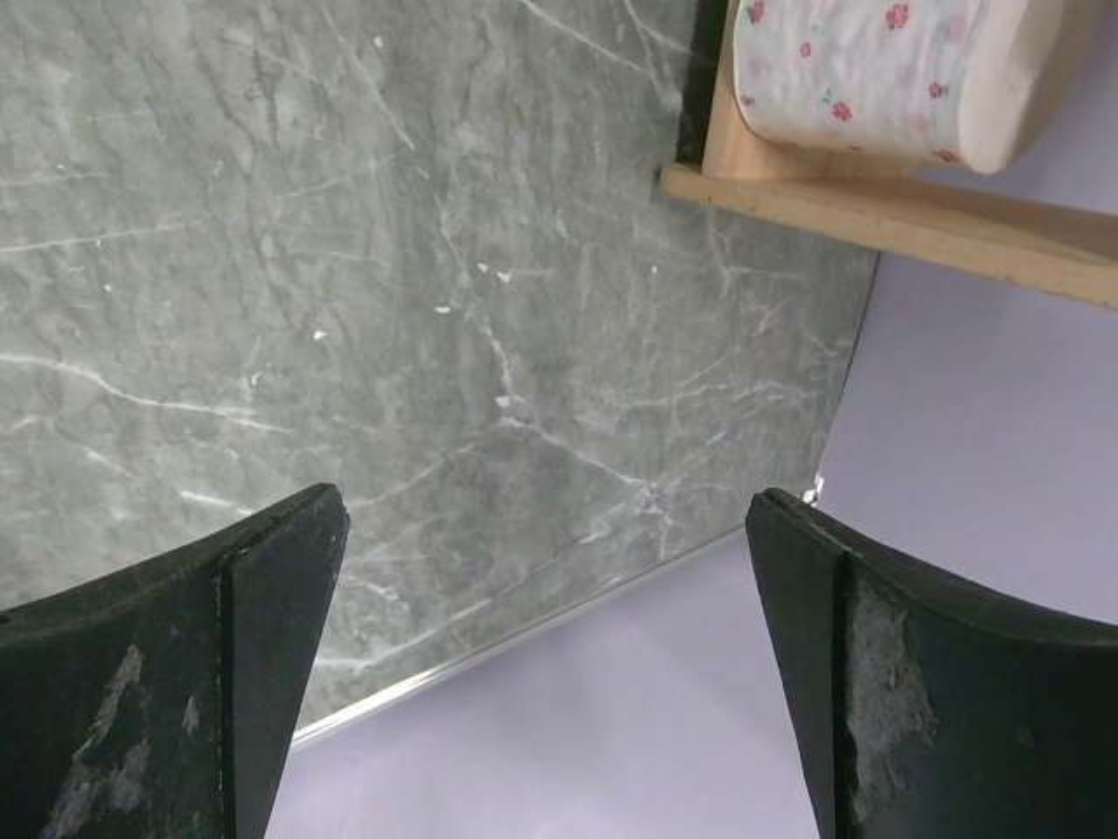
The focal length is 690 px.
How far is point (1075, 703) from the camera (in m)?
0.057
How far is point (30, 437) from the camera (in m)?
0.278
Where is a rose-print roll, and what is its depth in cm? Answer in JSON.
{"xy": [956, 83], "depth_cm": 25.8}
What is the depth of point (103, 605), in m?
0.078
